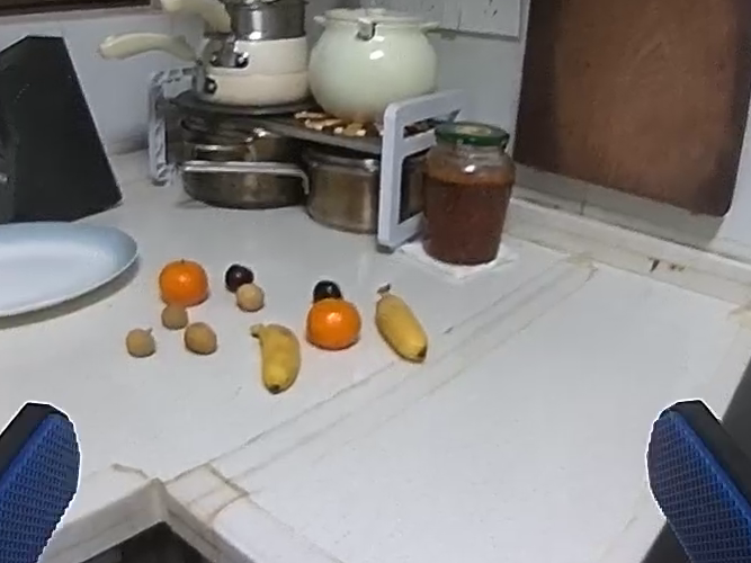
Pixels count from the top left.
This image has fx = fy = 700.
- The black knife block located at 47,158 doesn't move. Which way, right or left, does the jar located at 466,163 need to travel in the image to reach it? Return JSON.
- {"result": "left"}
- Is the jar wider than 2 in across? Return JSON.
- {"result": true}
